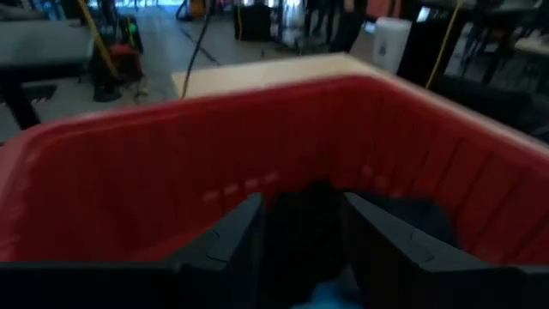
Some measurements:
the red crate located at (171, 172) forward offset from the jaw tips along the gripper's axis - 20.7 centimeters
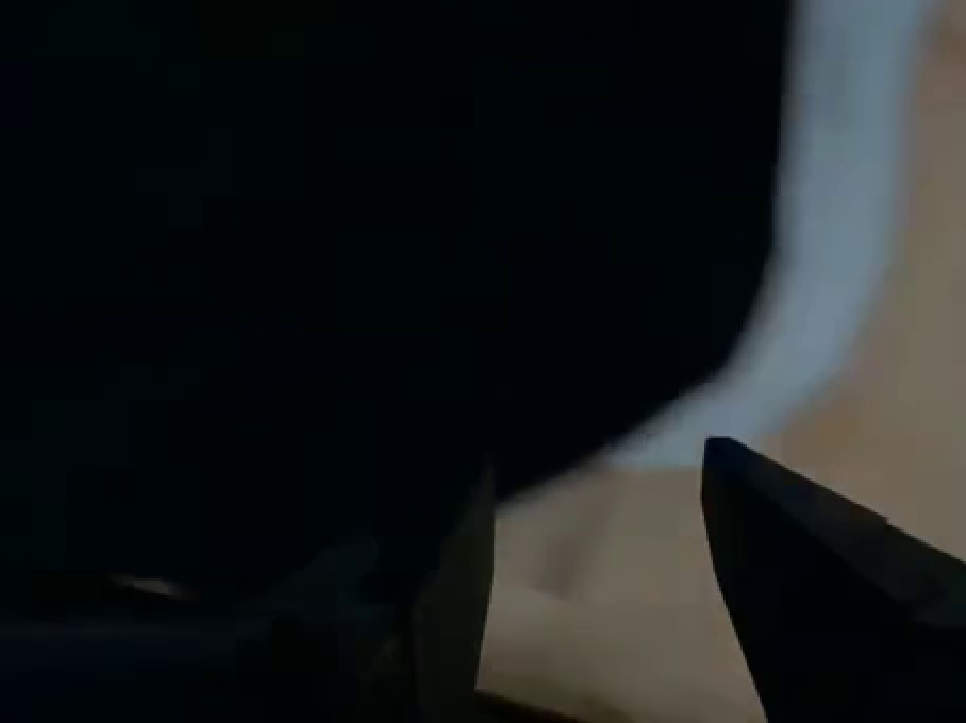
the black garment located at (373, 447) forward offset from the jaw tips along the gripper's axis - 10.8 centimeters
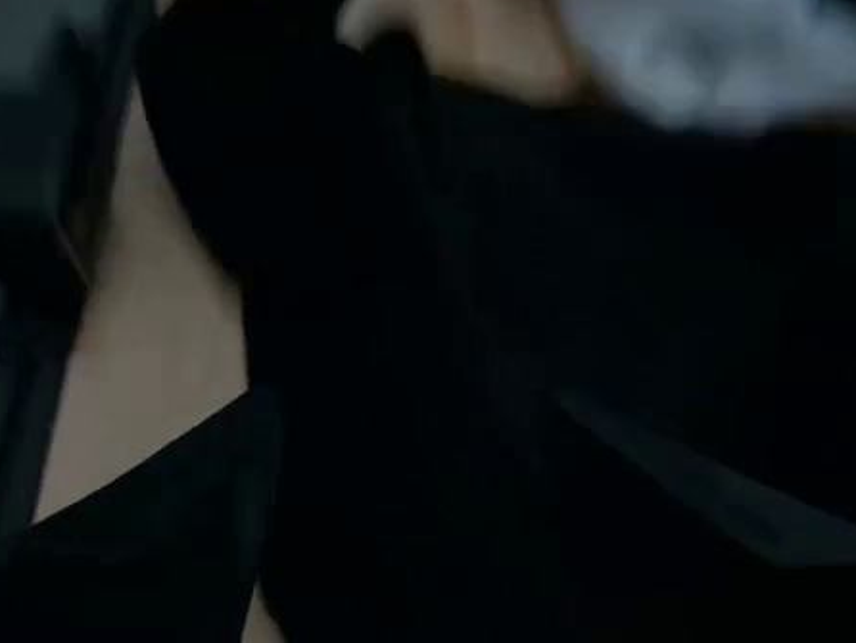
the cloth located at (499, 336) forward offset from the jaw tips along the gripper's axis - 10.6 centimeters
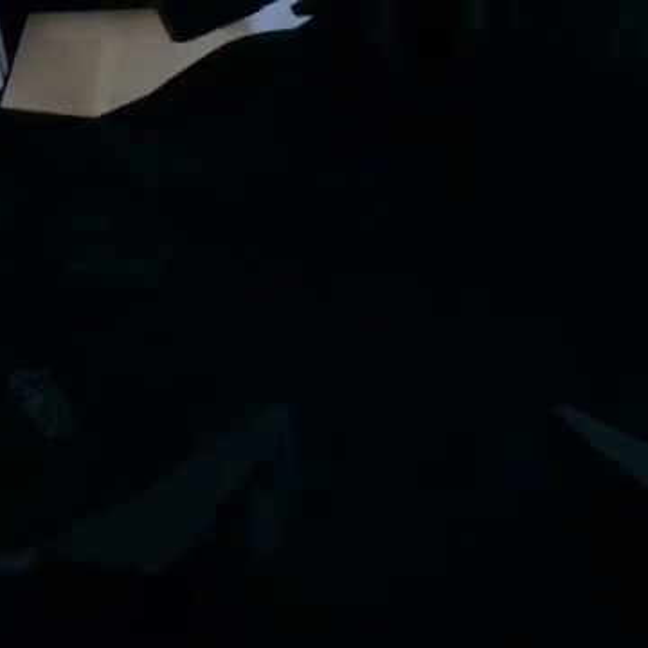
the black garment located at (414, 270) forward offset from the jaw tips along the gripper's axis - 15.9 centimeters
